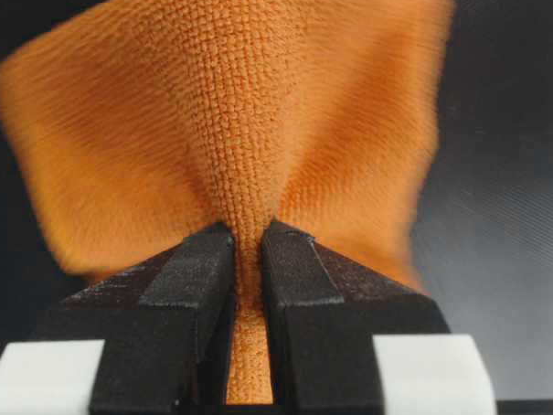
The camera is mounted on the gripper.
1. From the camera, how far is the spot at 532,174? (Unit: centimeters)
18.9 cm.
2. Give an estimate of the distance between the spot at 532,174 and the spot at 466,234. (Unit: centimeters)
2.8 cm.
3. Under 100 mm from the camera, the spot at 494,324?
No.
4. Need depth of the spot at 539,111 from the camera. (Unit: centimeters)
18.2 cm.
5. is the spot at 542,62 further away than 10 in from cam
No.
